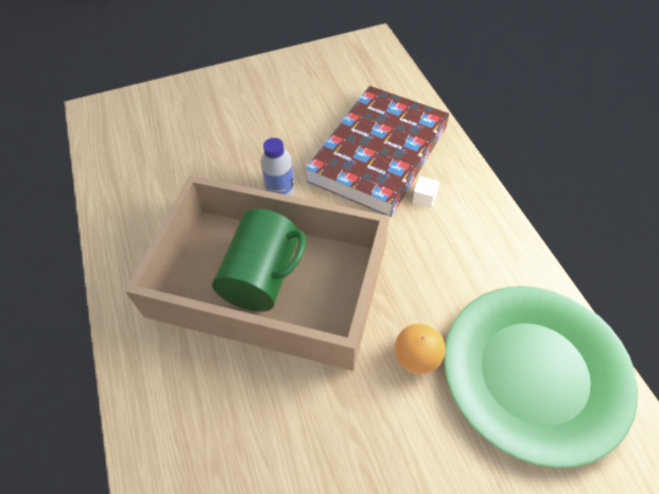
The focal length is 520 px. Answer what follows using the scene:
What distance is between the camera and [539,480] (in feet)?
1.952

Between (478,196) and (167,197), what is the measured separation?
498 mm

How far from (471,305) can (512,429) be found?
0.534 feet

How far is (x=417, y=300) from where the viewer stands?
72.5cm

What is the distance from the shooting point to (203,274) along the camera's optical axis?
29.61 inches

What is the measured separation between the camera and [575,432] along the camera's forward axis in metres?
0.614

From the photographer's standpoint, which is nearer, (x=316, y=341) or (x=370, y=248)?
(x=316, y=341)

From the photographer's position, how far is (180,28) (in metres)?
2.382

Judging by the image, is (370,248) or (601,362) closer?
(601,362)

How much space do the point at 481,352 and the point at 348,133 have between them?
1.345ft

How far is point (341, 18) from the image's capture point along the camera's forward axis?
2395 mm

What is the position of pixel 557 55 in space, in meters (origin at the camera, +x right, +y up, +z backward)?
(0.972, 0.814, -2.214)

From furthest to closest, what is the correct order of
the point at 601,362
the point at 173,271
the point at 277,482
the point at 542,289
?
the point at 173,271 > the point at 542,289 > the point at 601,362 > the point at 277,482

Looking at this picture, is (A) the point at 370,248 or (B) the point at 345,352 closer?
(B) the point at 345,352

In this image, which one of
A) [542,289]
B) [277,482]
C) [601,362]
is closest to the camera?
[277,482]

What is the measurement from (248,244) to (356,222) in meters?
0.155

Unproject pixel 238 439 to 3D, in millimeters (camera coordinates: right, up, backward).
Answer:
(-110, -232, -627)

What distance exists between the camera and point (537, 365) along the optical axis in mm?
665

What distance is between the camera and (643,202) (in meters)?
1.774

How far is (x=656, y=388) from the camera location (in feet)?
4.669

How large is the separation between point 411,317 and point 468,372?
0.105 m

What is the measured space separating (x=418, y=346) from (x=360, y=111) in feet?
1.459

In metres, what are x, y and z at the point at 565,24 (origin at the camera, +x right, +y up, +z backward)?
(1.057, 0.995, -2.331)
